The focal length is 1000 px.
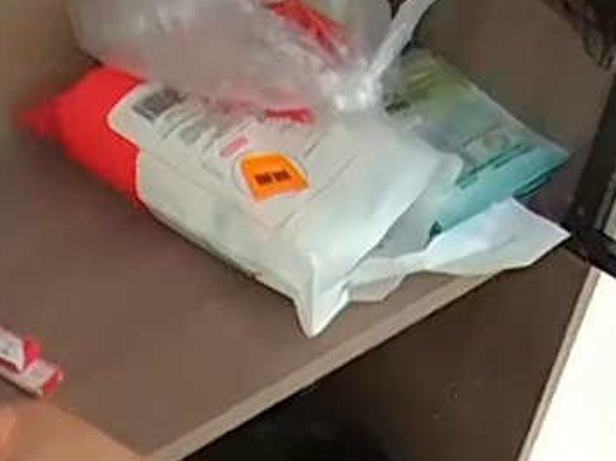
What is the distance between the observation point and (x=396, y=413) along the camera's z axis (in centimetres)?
95.2

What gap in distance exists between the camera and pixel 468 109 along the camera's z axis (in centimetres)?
73.7

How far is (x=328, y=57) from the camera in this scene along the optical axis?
1.935 feet

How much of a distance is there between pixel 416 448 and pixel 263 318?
40.0cm

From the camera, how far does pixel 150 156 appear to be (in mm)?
609

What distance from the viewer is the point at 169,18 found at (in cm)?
61.1

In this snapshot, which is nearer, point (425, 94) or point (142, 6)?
point (142, 6)

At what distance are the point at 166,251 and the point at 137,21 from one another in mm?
143

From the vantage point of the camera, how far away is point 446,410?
3.040 feet

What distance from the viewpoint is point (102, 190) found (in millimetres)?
648

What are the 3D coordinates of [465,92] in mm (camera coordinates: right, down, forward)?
(112, -98, 735)

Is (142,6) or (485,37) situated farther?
(485,37)

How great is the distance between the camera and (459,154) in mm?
666

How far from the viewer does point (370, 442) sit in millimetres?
994

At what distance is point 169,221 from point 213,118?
2.73 inches

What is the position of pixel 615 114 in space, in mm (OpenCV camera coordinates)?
(184, -68, 618)

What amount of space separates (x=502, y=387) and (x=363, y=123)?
1.285 feet

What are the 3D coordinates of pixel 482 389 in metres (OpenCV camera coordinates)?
(0.157, 0.143, 0.897)

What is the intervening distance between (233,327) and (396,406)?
1.153 feet

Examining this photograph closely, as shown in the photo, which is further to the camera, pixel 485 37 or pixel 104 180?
pixel 485 37

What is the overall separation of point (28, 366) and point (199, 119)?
18.5cm
